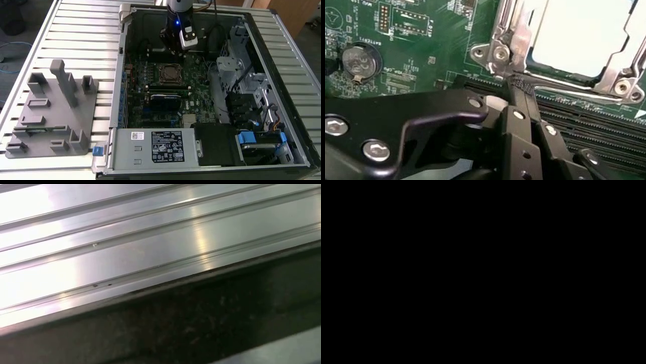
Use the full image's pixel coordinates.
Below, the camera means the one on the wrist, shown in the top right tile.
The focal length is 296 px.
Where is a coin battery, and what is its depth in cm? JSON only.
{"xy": [359, 60], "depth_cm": 17.0}
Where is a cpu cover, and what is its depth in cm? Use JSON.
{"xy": [511, 6], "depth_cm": 14.6}
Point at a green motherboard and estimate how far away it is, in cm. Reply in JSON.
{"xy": [428, 32], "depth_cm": 16.4}
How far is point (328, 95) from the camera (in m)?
0.192
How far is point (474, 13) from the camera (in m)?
0.156
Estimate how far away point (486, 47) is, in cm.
16.3
